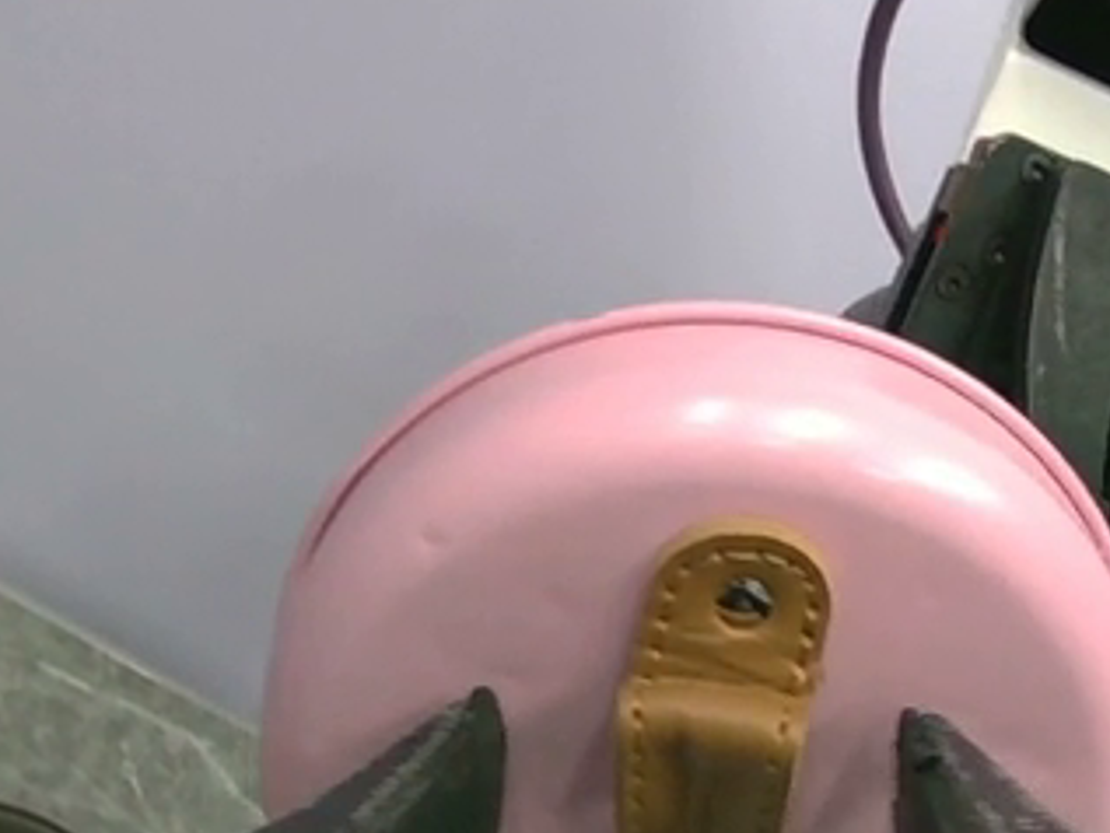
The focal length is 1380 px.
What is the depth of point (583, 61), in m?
0.714
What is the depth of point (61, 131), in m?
0.729
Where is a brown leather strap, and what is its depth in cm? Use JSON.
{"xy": [726, 666], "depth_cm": 13.5}
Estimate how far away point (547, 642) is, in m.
0.136
